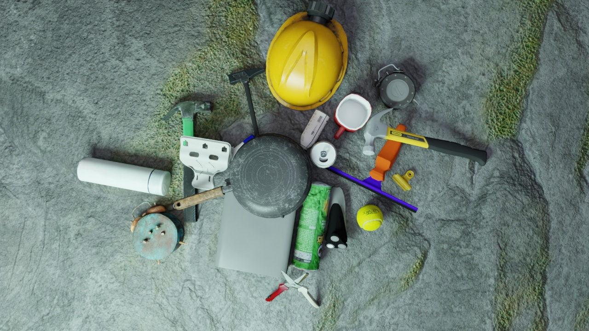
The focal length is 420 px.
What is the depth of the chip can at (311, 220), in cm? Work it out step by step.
Opposite edges: (319, 182), (305, 270)
True size parallel to the image plane ≈ 22.7 cm
Apparent size = √((319 − 305)² + (270 − 182)²) = 89 px
Distance from the camera = focal length × true size / apparent size = 420 × 22.7 / 89 = 107.1 cm
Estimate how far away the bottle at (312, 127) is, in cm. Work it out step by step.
Opposite edges: (323, 112), (303, 147)
True size parallel to the image plane ≈ 10.4 cm
Apparent size = √((323 − 303)² + (147 − 112)²) = 40 px
Distance from the camera = focal length × true size / apparent size = 420 × 10.4 / 40 = 109.2 cm
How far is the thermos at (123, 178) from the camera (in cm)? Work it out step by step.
Opposite edges: (77, 167), (170, 184)
True size parallel to the image plane ≈ 24.6 cm
Apparent size = √((170 − 77)² + (184 − 167)²) = 95 px
Distance from the camera = focal length × true size / apparent size = 420 × 24.6 / 95 = 108.8 cm
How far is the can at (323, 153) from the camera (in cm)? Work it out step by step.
Opposite edges: (323, 140), (323, 168)
True size parallel to the image plane ≈ 6.7 cm
Apparent size = 168 − 140 = 28 px
Distance from the camera = focal length × true size / apparent size = 420 × 6.7 / 28 = 100.5 cm
